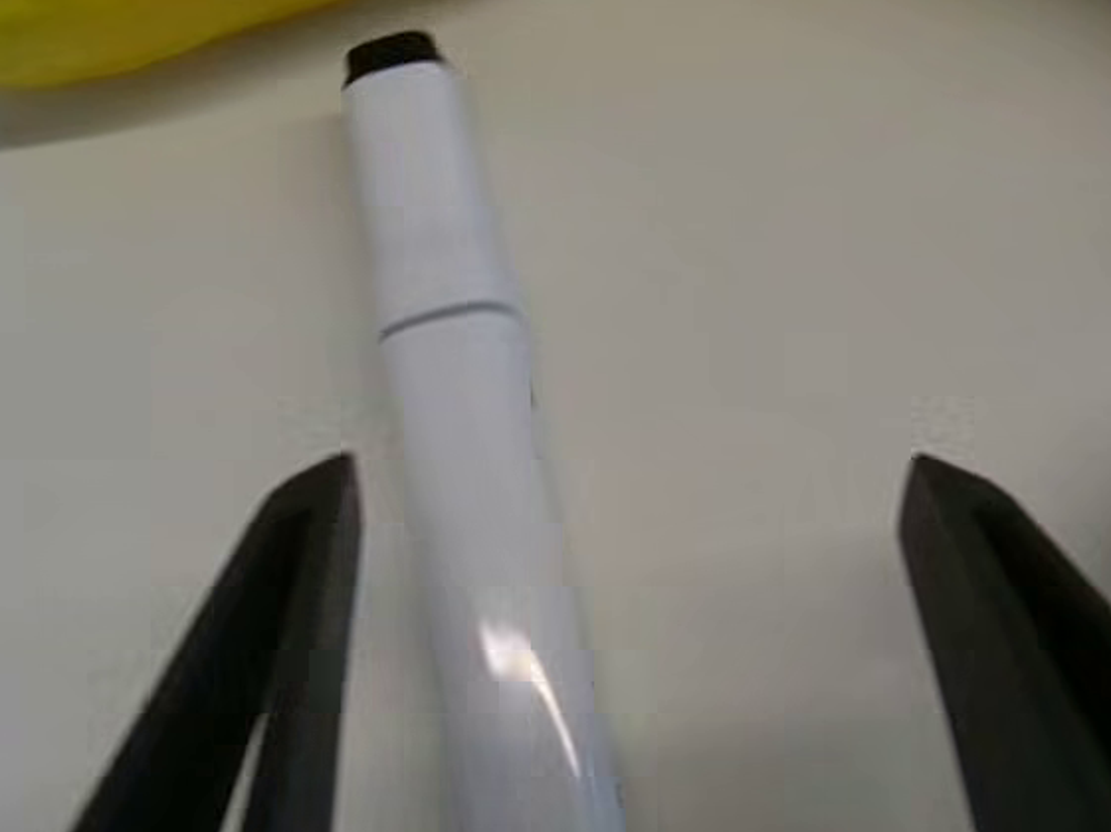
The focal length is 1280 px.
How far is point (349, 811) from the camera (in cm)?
15.3
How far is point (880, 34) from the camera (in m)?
0.165
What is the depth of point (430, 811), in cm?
15.2
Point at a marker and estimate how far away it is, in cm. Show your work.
Pixel: (525, 739)
Edge pixels: (435, 649), (579, 619)
Size in pixels = sqrt((579 - 435)**2 + (649 - 619)**2) = 147 px
True size ~ 1.7 cm
Depth = focal length * true size / size in pixels = 1280 * 1.7 / 147 = 14.8 cm
